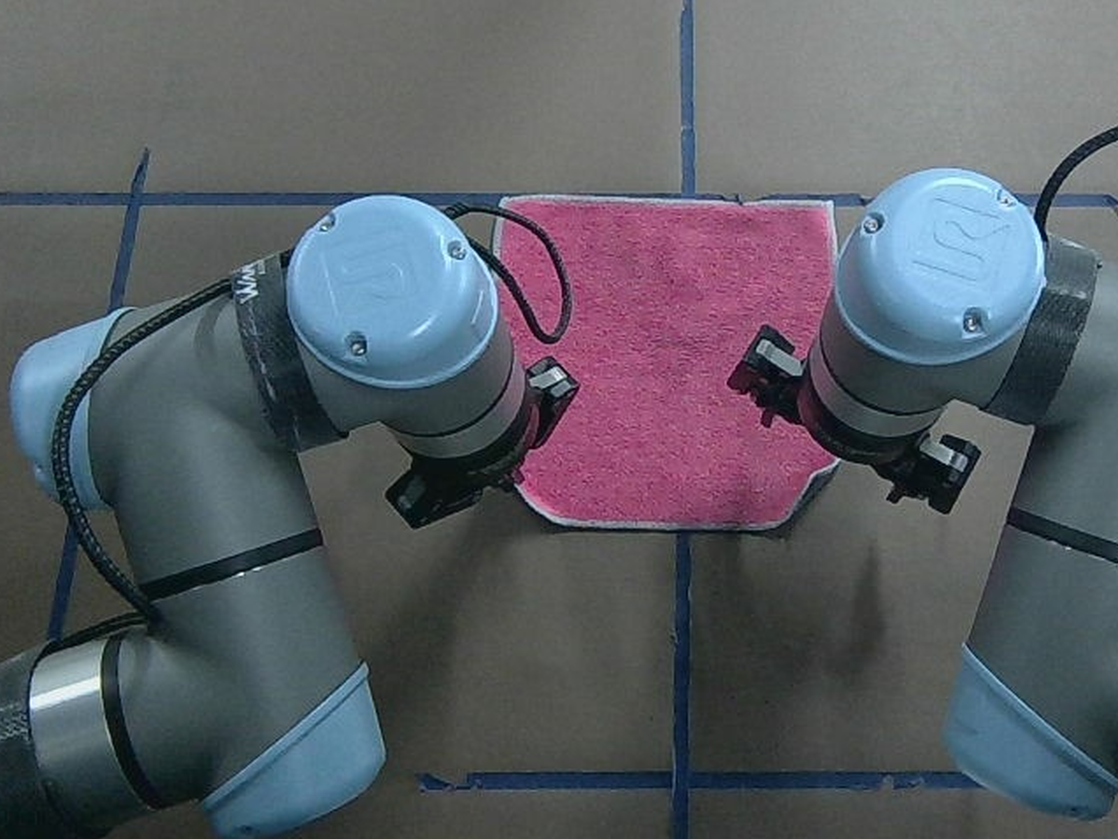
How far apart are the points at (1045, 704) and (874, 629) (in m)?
0.312
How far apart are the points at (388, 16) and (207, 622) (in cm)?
58.9
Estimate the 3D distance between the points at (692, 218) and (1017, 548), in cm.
44.5
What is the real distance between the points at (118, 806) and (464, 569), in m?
0.327
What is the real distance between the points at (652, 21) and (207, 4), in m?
0.343
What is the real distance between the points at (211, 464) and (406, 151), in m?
0.460
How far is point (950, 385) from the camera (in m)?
0.510
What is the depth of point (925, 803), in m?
0.755
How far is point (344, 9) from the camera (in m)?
0.950
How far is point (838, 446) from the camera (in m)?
0.645
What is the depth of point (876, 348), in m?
0.505
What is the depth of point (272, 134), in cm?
91.2
